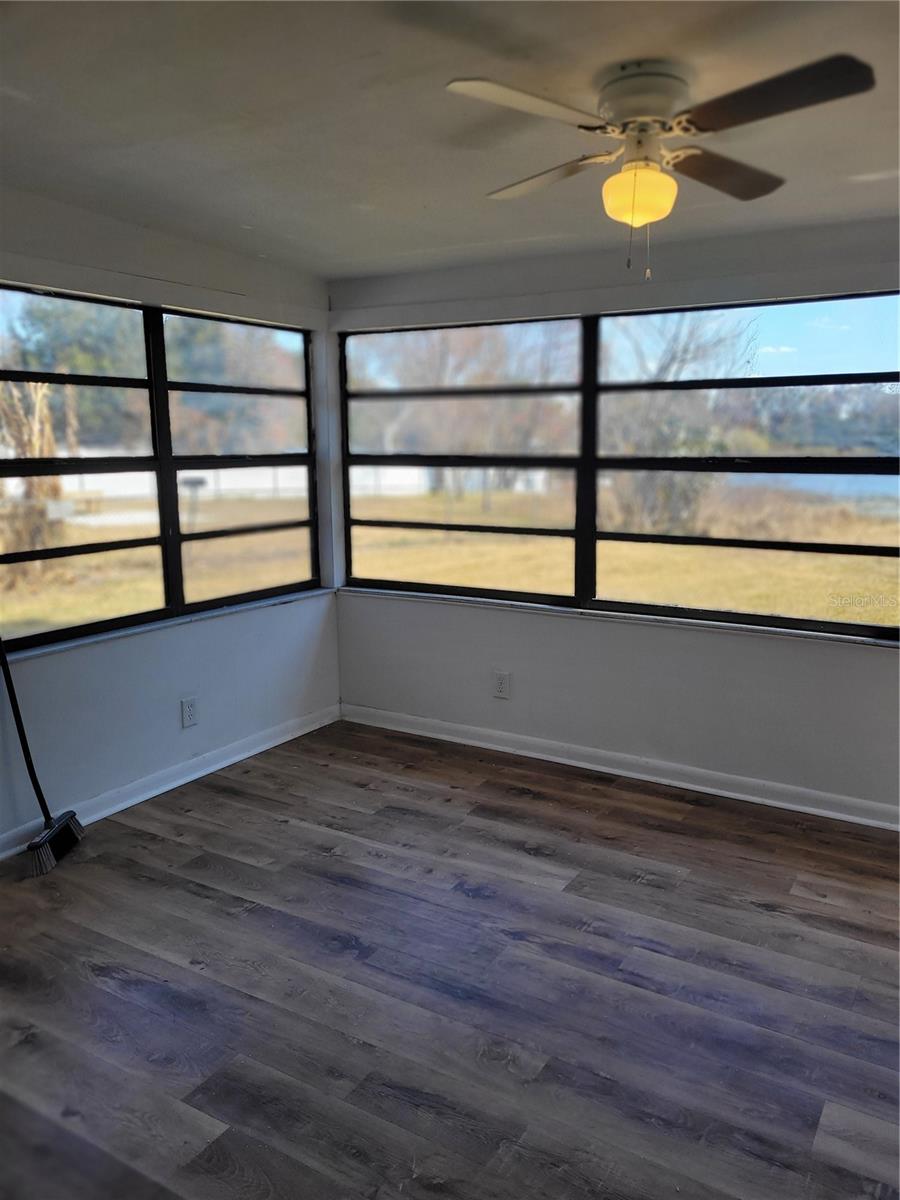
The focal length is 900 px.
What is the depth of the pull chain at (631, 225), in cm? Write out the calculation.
Edge pixels: (633, 187), (630, 269)
Real size ≈ 18.3 cm
Size in the image = √((633 − 630)² + (269 − 187)²) = 82 px
Distance = focal length × real size / size in the image = 900 × 18.3 / 82 = 200.9 cm
